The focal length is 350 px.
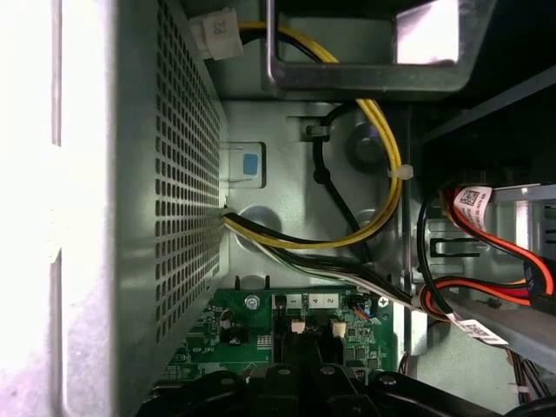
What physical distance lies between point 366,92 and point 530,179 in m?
0.097

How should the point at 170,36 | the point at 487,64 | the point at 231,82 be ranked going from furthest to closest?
the point at 231,82, the point at 487,64, the point at 170,36

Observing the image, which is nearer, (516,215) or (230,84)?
(230,84)

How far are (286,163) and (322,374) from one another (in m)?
0.125

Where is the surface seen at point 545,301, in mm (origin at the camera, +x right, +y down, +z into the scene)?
(93, 30, 118)

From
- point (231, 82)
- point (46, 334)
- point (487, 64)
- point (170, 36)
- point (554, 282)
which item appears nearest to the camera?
point (46, 334)

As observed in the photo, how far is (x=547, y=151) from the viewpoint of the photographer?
0.109m

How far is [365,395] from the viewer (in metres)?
0.089

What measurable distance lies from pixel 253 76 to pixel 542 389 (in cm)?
19.3

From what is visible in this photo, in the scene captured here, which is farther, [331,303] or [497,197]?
[331,303]

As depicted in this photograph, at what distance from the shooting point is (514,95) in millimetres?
122

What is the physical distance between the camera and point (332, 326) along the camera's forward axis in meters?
0.178

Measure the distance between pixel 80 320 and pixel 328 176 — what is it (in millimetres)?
167

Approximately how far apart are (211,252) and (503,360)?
0.650 feet

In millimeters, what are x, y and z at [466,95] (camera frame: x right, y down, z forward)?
(97, -60, 175)

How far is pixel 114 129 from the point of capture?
0.157 feet

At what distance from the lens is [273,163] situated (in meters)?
0.201

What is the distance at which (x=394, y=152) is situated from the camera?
0.125 meters

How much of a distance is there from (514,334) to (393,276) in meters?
0.089

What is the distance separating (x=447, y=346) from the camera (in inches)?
8.24

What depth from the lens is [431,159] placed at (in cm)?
18.5

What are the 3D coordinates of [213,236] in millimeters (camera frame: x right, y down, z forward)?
(-26, 10, 143)

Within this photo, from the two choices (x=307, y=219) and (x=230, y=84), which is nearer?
(x=230, y=84)
